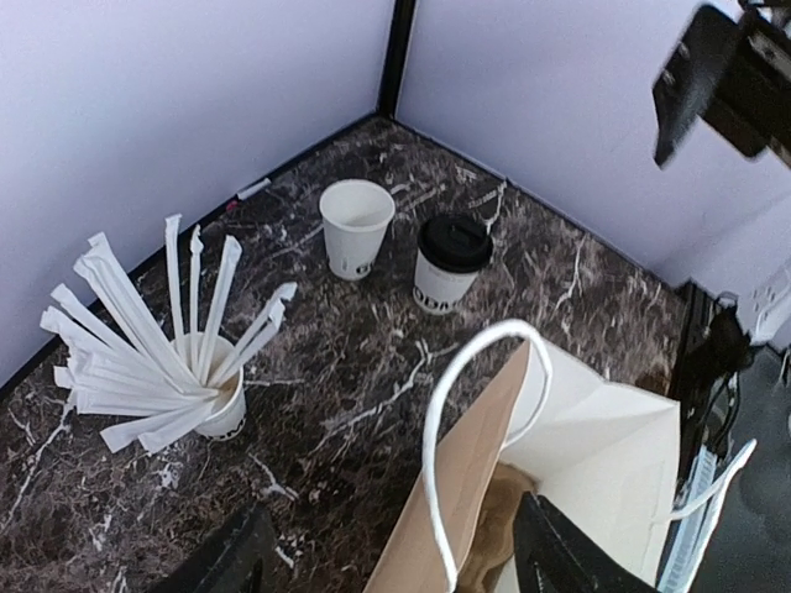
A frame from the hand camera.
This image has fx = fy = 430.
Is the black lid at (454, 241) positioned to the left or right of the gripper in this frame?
right
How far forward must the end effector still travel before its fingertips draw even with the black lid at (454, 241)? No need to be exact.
Roughly 15 inches ahead of the tips.
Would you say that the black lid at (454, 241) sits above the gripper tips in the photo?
Yes.
